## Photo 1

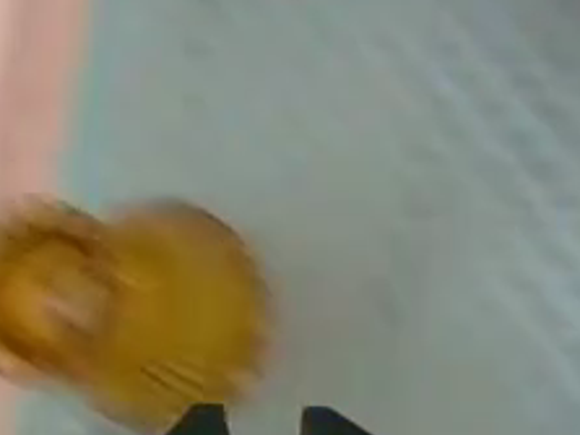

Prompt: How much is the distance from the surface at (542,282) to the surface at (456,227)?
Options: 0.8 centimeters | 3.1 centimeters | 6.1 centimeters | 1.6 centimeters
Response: 3.1 centimeters

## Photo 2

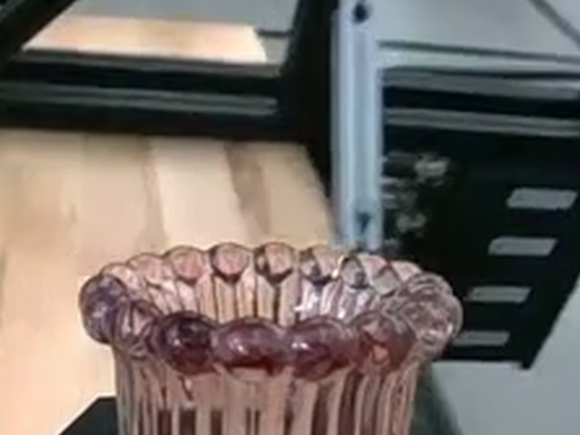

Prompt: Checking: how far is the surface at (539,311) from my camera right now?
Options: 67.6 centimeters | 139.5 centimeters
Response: 67.6 centimeters

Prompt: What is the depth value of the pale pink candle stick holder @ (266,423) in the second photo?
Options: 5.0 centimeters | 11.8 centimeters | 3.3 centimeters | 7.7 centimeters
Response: 7.7 centimeters

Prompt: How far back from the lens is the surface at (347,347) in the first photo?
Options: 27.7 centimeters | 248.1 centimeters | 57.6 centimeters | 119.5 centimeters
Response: 27.7 centimeters

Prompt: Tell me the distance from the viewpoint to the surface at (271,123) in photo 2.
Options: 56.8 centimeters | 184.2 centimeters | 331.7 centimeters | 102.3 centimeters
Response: 56.8 centimeters

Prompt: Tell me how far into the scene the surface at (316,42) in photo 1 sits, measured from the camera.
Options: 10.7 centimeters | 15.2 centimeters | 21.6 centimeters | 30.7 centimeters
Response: 30.7 centimeters

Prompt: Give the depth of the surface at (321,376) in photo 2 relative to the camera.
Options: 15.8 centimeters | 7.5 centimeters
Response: 7.5 centimeters

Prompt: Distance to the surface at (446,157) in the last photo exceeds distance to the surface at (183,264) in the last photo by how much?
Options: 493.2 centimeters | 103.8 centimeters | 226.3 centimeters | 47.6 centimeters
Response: 47.6 centimeters

